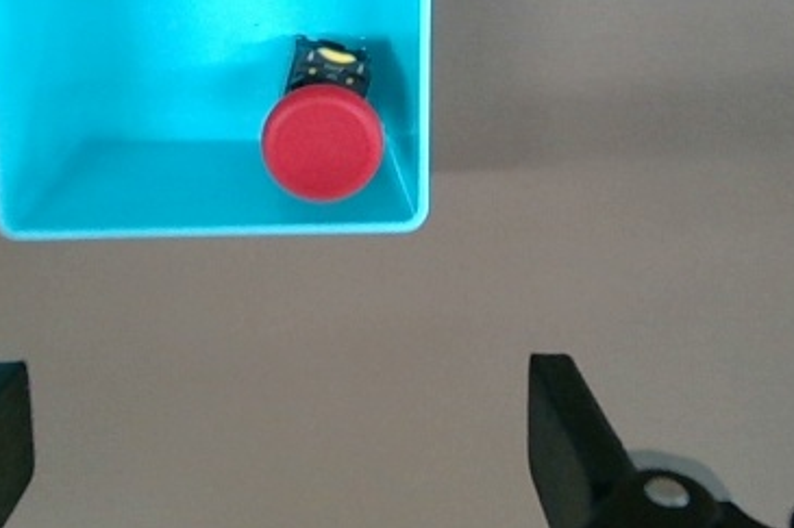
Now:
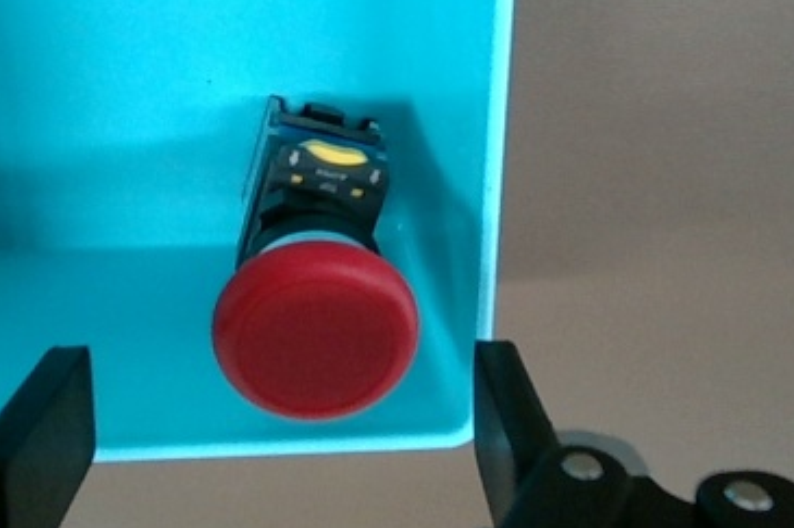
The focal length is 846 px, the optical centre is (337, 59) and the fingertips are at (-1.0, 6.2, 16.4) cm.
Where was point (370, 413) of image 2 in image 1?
[353, 204]
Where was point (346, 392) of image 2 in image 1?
[337, 181]
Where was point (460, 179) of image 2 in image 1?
[408, 67]
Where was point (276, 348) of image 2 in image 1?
[295, 148]
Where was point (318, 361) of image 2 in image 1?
[320, 157]
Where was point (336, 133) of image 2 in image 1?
[338, 48]
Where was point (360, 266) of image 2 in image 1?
[345, 100]
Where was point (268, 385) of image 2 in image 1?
[289, 173]
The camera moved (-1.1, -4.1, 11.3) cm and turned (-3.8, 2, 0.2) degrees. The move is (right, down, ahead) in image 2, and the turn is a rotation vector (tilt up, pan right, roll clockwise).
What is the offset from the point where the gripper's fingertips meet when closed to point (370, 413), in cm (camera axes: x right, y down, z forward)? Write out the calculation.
Match in image 1: (353, 204)
Lens distortion: small
Without the rotation = (353, 204) rotated by (3.8, -2, -0.2) degrees = (324, 147)
Shift in y = 147 - 413 = -266 px
Pixels from centre = 147 - 59 = 88 px
Depth = (focal length · move down - pixels from centre · move ahead) / shift = (846 · (-4.1) - 88 · 11.3) / (-266) = (-3468.6 - 994.4) / (-266) = -4463 / (-266) = 16.8 cm
Right of the camera = (x - centre x) · depth / focal length = (370 - 337) · 16.8 / 846 = 0.7 cm
Down from the camera = (y - centre y) · depth / focal length = (413 - 59) · 16.8 / 846 = 7.0 cm
From the fingertips = (right, down, depth) - fingertips = (0.7, 7.0, 16.8) - (-1.0, 6.2, 16.4) = (1.7, 0.8, 0.4) cm
Would closing now pinch that exact spot? yes
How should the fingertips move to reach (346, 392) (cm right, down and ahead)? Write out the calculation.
Match in image 1: (337, 181)
Lens distortion: small
Without the rotation = (337, 181) rotated by (3.8, -2, -0.2) degrees = (308, 124)
Shift in y = 124 - 392 = -268 px
Pixels from centre = 124 - 59 = 65 px
Depth = (focal length · move down - pixels from centre · move ahead) / shift = (846 · (-4.1) - 65 · 11.3) / (-268) = (-3468.6 - 734.5) / (-268) = -4203.1 / (-268) = 15.7 cm
Right of the camera = (x - centre x) · depth / focal length = (346 - 337) · 15.7 / 846 = 0.2 cm
Down from the camera = (y - centre y) · depth / focal length = (392 - 59) · 15.7 / 846 = 6.2 cm
From the fingertips = (right, down, depth) - fingertips = (0.2, 6.2, 15.7) - (-1.0, 6.2, 16.4) = (1.2, 0.0, -0.7) cm
Would closing now pinch that exact spot? yes
